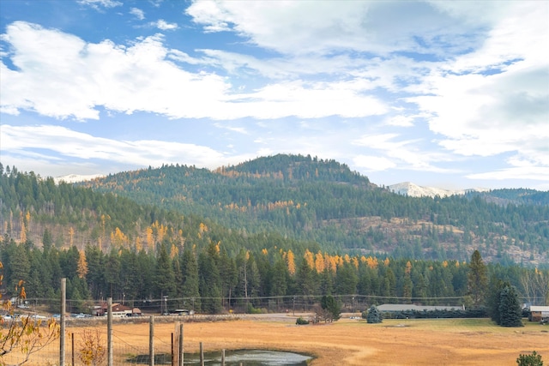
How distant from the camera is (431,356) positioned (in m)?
73.8

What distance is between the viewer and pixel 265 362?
70062 millimetres

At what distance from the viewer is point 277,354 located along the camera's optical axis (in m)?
79.1

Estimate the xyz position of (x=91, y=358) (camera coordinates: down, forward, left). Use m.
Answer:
(11.32, 35.97, 11.79)

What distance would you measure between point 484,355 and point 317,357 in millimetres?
22111

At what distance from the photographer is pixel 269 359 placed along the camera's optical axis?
72750 mm

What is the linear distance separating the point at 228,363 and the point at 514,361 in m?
34.6

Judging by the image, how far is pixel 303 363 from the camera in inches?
2739

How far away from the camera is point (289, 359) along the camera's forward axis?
73.8 meters

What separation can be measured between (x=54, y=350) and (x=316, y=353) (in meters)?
34.6

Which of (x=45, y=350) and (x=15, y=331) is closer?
(x=15, y=331)

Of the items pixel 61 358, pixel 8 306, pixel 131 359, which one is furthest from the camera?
pixel 131 359

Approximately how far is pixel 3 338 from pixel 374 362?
59.9 m

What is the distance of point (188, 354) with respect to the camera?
78.3 meters

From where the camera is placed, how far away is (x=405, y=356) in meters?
73.5

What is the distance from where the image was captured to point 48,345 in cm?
7144

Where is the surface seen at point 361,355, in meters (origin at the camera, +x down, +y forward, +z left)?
(22.98, 74.50, -11.61)

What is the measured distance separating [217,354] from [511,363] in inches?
1508

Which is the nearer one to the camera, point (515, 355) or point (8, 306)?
point (8, 306)

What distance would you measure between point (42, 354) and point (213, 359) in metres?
20.7

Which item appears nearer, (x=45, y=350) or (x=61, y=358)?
(x=61, y=358)

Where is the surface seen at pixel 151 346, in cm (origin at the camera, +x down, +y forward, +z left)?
(747, 2547, 561)

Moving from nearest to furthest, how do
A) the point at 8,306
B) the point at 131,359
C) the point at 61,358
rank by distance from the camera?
1. the point at 8,306
2. the point at 61,358
3. the point at 131,359
